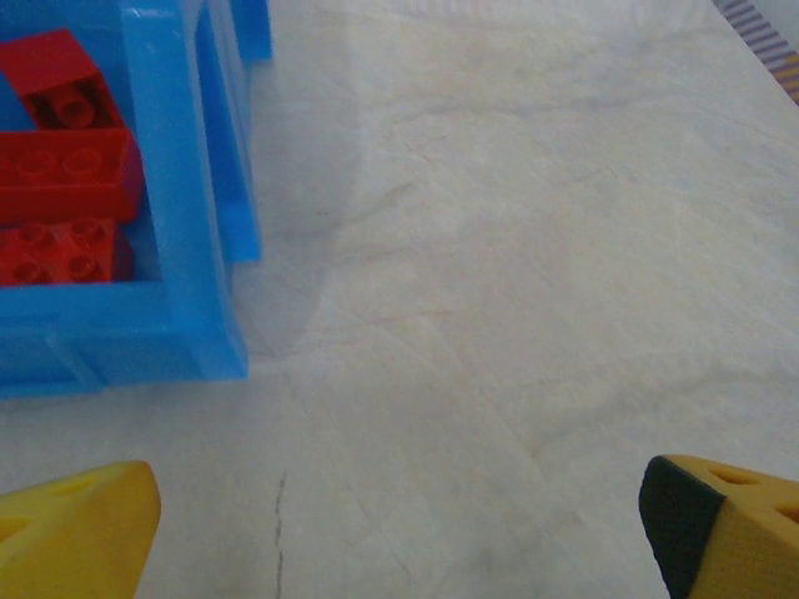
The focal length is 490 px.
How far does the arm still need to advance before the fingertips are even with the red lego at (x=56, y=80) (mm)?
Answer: 145
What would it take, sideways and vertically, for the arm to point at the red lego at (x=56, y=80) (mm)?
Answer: left by 137 and up by 66
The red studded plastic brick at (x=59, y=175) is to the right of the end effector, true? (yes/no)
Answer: No.
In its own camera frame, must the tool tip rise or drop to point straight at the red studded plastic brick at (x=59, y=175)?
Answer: up
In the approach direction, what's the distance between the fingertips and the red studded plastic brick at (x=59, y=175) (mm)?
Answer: 116
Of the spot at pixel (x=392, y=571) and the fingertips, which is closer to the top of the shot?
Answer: The fingertips.
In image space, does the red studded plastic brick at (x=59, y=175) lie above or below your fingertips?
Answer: Above.
